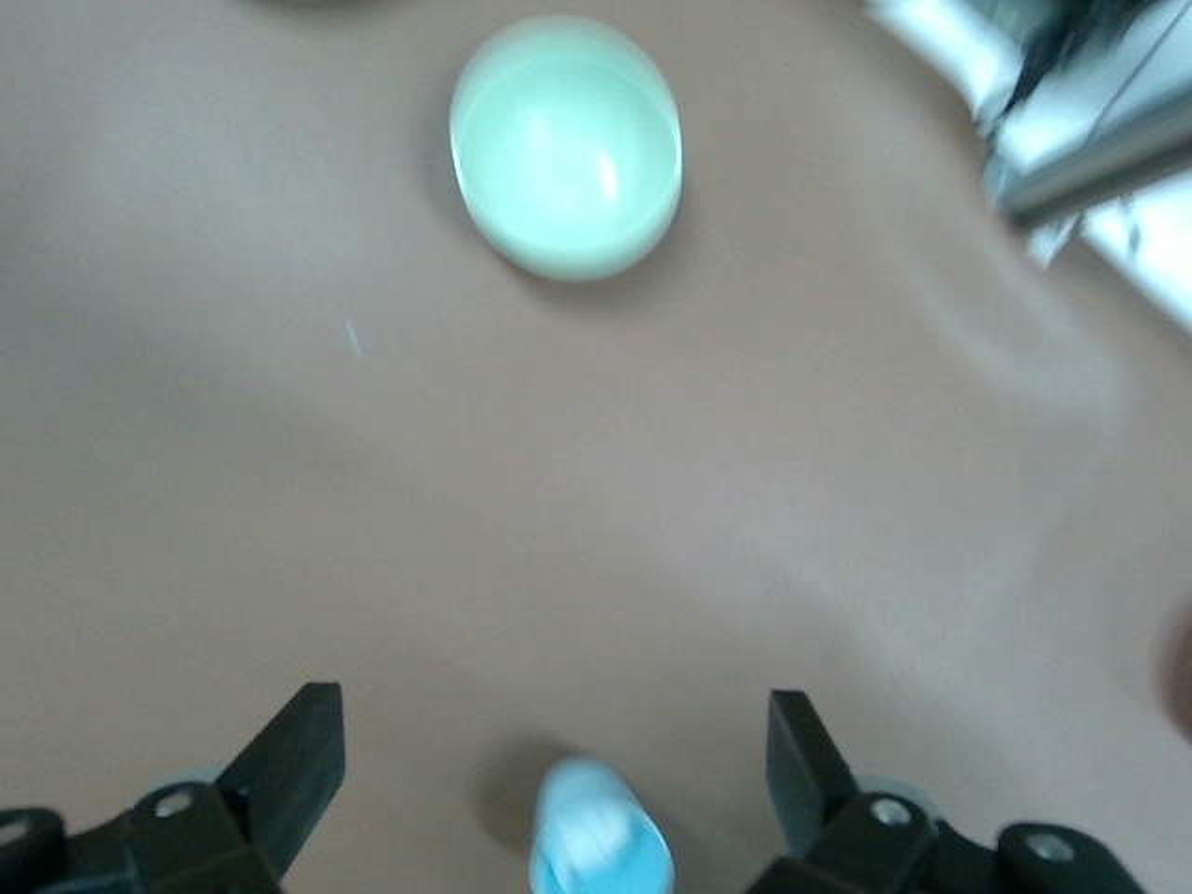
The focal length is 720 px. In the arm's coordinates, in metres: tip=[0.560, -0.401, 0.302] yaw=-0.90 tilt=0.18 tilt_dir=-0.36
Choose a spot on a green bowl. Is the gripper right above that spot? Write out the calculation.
Green bowl: pixel (565, 116)
Where the gripper would land: (514, 554)
Error right in the picture ≈ 0.035 m
Error up in the picture ≈ 0.280 m
Picture right, in the arm's axes = (cos(yaw), sin(yaw)) = (cos(-0.90), sin(-0.90)) = (0.622, -0.783)
Picture up, in the arm's axes = (-sin(yaw), cos(yaw)) = (0.783, 0.622)
Move = error right × picture right + error up × picture up = 0.035 × (0.622, -0.783) + 0.280 × (0.783, 0.622) = (0.241, 0.147) m
Target = tip + move = (0.560, -0.401) + (0.241, 0.147) = (0.801, -0.254) m
Distance to move = √(0.241² + 0.147²) = 0.282 m
Lined up (within 0.02 m)? 0.282 ≥ 0.02, so no
